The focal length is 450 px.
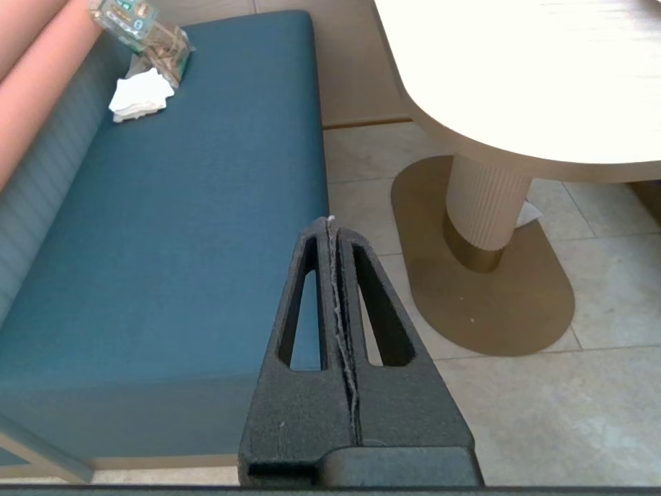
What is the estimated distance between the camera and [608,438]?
94.5 centimetres

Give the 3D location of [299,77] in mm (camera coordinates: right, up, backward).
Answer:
(-77, 405, -1062)

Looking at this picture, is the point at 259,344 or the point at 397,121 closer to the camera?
the point at 259,344

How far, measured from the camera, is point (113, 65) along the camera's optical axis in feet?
3.561

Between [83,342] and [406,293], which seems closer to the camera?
[83,342]

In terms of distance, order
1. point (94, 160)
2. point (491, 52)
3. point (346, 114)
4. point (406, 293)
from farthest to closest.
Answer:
point (346, 114) → point (406, 293) → point (94, 160) → point (491, 52)

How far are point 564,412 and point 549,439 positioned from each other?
0.071 metres

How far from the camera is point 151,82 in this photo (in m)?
1.043

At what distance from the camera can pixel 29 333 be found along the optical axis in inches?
24.57

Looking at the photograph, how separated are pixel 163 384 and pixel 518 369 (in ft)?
2.643

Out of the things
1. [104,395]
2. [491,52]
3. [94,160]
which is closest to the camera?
[491,52]

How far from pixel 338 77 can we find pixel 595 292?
40.01 inches

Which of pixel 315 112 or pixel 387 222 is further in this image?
pixel 387 222

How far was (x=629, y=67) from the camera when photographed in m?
0.454

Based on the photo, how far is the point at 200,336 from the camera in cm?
60.5

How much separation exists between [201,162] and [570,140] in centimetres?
66.8

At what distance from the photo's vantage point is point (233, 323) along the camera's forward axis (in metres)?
0.618

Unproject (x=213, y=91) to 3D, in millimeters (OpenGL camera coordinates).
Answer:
(-281, 375, -1049)

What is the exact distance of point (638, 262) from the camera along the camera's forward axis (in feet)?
4.033

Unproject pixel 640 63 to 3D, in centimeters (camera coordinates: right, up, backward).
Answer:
(29.7, 17.8, -45.8)

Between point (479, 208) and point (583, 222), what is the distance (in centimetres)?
43.1

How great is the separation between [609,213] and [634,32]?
0.977m

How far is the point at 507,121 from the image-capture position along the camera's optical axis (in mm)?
403
